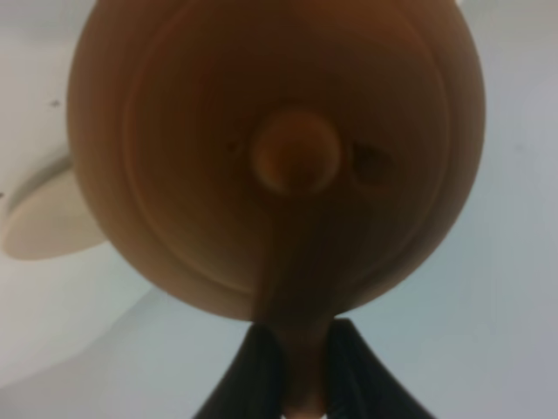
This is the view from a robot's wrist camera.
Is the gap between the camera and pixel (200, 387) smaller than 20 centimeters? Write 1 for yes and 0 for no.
0

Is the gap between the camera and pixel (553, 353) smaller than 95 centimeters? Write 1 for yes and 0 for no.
1

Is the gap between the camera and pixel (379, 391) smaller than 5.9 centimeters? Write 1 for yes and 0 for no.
0

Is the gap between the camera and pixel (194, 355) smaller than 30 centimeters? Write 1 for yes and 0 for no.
0

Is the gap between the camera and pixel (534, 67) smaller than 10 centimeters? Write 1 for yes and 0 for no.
0

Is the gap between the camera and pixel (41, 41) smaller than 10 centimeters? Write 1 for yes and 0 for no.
0

